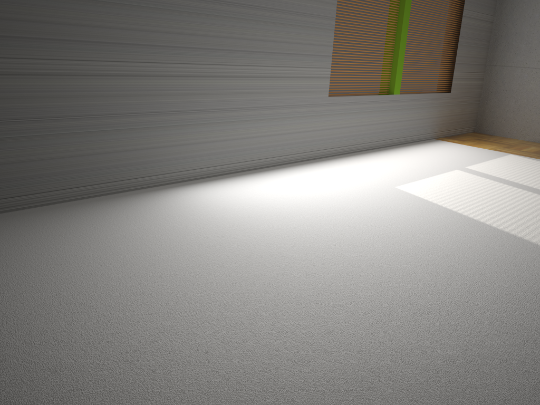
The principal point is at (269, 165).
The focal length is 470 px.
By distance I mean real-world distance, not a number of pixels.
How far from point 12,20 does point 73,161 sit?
3.12ft

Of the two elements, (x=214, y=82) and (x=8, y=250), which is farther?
(x=214, y=82)

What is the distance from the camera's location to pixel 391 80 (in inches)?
227

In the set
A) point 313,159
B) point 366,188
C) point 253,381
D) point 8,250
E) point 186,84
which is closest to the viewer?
point 253,381

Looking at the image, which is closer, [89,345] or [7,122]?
[89,345]

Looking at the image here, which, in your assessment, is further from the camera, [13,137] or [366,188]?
[366,188]

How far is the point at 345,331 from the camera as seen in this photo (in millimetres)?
1923

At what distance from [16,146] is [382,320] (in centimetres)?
240

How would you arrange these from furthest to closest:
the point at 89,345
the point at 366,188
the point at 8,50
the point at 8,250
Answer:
the point at 366,188
the point at 8,50
the point at 8,250
the point at 89,345

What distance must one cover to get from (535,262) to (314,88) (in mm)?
2653

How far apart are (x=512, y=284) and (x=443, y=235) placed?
648 mm

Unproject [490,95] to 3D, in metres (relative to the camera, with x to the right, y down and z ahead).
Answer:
(3.52, -1.11, 7.46)

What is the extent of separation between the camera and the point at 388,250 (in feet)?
9.08

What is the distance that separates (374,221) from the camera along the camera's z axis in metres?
3.24

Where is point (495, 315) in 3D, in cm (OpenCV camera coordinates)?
(103, 68, 213)

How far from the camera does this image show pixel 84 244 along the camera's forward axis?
258 centimetres

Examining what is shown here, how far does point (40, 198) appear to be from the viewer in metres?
3.09

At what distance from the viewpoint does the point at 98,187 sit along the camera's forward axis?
336 centimetres

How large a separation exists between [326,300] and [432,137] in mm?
5114

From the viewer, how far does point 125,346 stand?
5.72ft

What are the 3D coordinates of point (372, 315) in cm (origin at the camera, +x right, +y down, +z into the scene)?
(45, 66, 206)

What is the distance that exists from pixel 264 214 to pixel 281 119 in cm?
149

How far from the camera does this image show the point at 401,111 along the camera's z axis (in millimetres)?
5982
